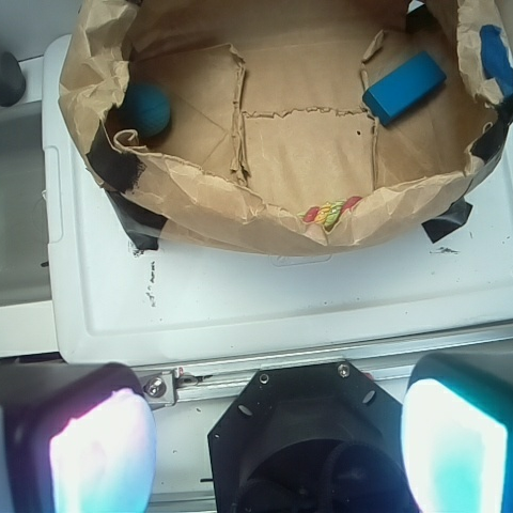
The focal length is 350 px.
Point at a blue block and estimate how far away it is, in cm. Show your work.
Location: (404, 88)
Endpoints: (392, 71), (416, 104)
Span in the image = sqrt((416 - 392)**2 + (104 - 71)**2) = 41 px
Real span ~ 3.2 cm
Distance = focal length * real span / span in the image = 350 * 3.2 / 41 = 27.3 cm
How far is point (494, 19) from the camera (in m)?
0.179
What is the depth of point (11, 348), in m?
0.295
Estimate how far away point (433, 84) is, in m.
0.265
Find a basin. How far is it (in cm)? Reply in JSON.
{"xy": [5, 230], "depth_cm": 32.6}
